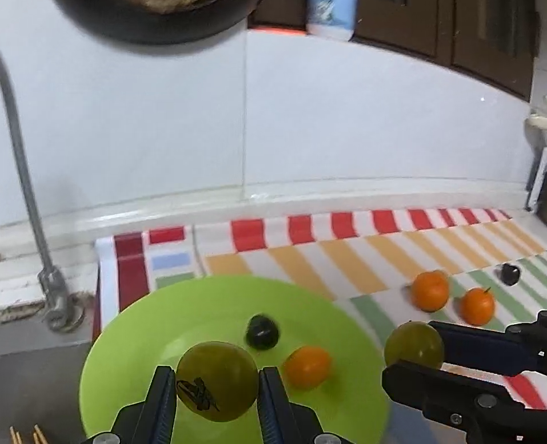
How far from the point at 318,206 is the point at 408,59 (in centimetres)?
25.2

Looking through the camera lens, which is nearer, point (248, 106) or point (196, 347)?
point (196, 347)

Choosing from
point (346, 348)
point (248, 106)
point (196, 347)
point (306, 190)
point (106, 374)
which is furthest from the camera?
point (306, 190)

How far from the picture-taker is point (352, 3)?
0.378m

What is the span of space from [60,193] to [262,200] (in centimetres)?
23.6

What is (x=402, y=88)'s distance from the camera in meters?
0.448

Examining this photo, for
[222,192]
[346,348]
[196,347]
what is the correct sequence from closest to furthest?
[196,347], [346,348], [222,192]

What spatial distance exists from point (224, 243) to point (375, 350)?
0.218 m

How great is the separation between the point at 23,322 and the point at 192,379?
0.292 metres

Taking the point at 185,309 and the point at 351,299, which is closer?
the point at 185,309

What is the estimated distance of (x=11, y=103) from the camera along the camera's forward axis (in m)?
0.195

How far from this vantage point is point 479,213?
1.942ft

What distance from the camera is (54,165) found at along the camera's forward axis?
31.5 cm

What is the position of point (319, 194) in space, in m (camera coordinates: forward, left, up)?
(0.466, -0.061, 0.038)

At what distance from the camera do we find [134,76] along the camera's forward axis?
1.034ft

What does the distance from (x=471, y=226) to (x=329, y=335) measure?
419 mm

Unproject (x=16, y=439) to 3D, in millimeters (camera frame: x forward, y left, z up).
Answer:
(263, 291, -241)

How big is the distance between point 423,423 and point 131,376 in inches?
8.65

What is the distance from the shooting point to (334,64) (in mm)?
396

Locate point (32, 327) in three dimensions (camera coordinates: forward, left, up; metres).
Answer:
(0.276, 0.238, -0.097)

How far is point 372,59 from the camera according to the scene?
41.1 cm

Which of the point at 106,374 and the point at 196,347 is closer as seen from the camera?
the point at 196,347

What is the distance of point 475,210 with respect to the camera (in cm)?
59.6
